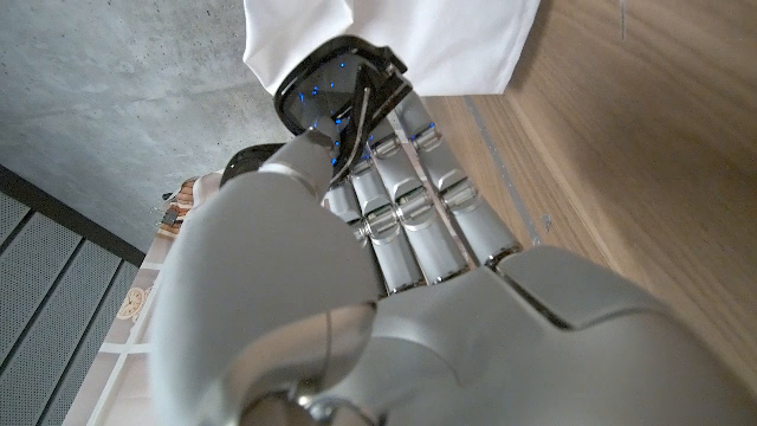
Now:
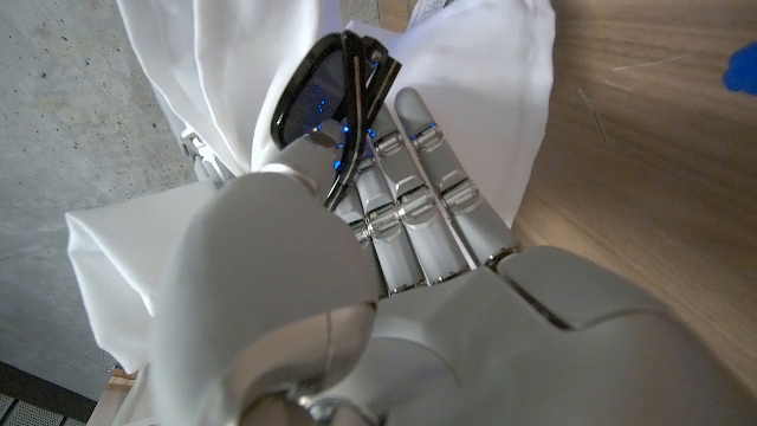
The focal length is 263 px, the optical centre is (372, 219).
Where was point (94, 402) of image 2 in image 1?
[143, 254]
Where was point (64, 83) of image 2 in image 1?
out of view
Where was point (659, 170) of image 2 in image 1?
[656, 70]
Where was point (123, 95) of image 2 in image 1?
out of view
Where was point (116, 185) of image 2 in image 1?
[150, 52]
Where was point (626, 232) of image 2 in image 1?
[613, 133]
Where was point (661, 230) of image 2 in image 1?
[640, 129]
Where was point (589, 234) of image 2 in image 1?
[584, 138]
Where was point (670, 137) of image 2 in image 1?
[675, 34]
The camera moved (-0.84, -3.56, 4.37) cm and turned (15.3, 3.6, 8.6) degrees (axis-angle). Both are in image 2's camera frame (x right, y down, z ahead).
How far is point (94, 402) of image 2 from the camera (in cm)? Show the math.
Match in image 1: (143, 254)
Lens distortion: small, but non-square pixels can throw off triangulation
Depth by eye ~ 114.6 cm
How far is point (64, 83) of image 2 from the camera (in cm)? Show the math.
Match in image 1: out of view, so can't triangulate
Depth by eye ~ 54.9 cm
